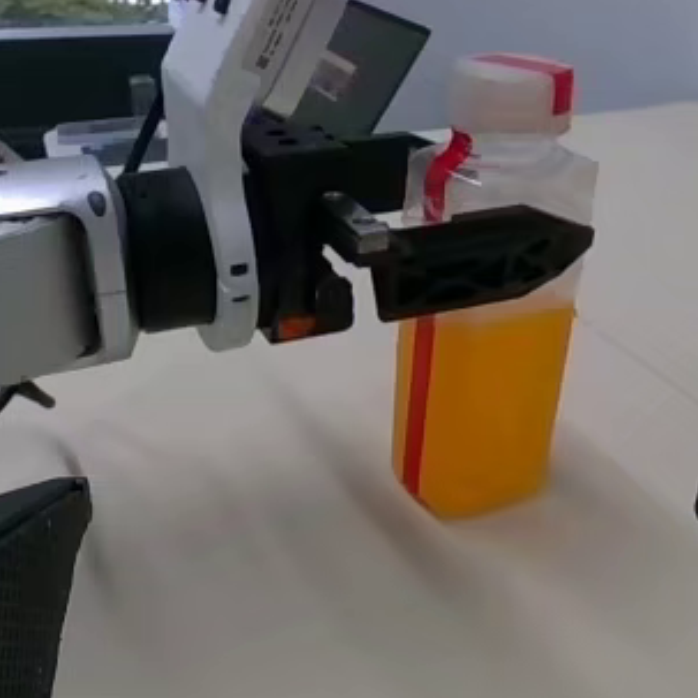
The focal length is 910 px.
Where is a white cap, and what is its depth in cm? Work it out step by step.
Position in the image: (517, 95)
Edges: (450, 92), (572, 95)
Span in the image = √((572 − 450)² + (95 − 92)²) = 122 px
Real span ≈ 3.8 cm
Distance = focal length × real span ÷ span in the image = 910 × 3.8 ÷ 122 = 28.3 cm
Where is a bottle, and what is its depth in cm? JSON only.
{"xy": [482, 372], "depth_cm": 31.3}
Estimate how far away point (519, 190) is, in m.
0.28
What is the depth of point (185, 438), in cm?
39.1
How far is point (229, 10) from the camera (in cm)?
23.9
